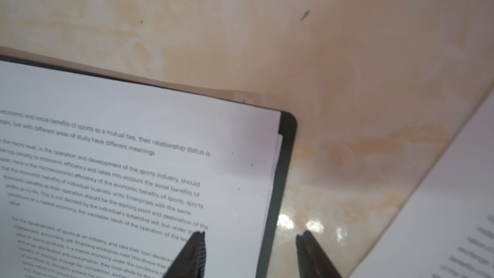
### To line up with the sheets near (109,142), does the gripper go right or left?
left

### Advancing 61 mm: do the gripper fingertips stop short of the sheets near (109,142)?
No.

